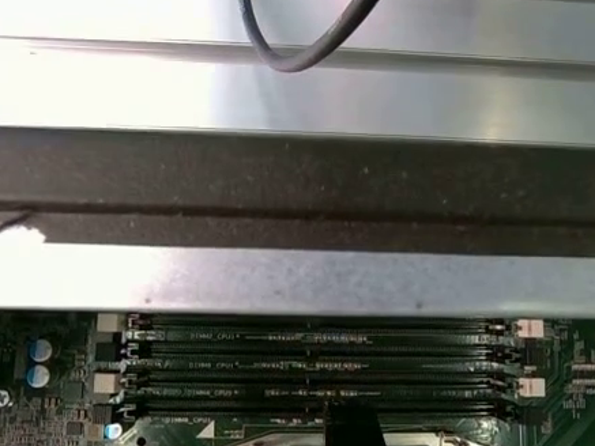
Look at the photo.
Q: Roughly how far is the spot at x=503, y=11 from the spot at x=482, y=44 in the actual scene?
A. 4.0 centimeters
B. 8.1 centimeters
C. 16.2 centimeters
D. 2.0 centimeters
A: D
Q: If I'm looking through this camera, how far away is the spot at x=448, y=347?
A. 41.9 centimeters
B. 20.3 centimeters
A: B
Q: What distance is the spot at x=482, y=44 from the camera at?
A. 25.4 centimeters
B. 16.7 centimeters
A: A
Q: Could you estimate how far the spot at x=34, y=401 is from the camera?
A. 73.4 centimeters
B. 30.7 centimeters
C. 19.9 centimeters
D. 47.5 centimeters
A: C
Q: Seen from the camera, which is farther off, the spot at x=503, y=11 or the spot at x=119, y=351?
A. the spot at x=119, y=351
B. the spot at x=503, y=11
A: B
Q: Which of the two, the spot at x=46, y=63 or the spot at x=0, y=370, is further from the camera?
A. the spot at x=46, y=63
B. the spot at x=0, y=370
A: A
Q: Measure the spot at x=34, y=401 to the spot at x=0, y=370, straight line.
A: 1.7 centimeters.
Q: What is the direct line distance between the spot at x=448, y=347 and the spot at x=119, y=351?
A. 12.1 centimeters
B. 41.7 centimeters
C. 22.4 centimeters
D. 6.5 centimeters
A: A
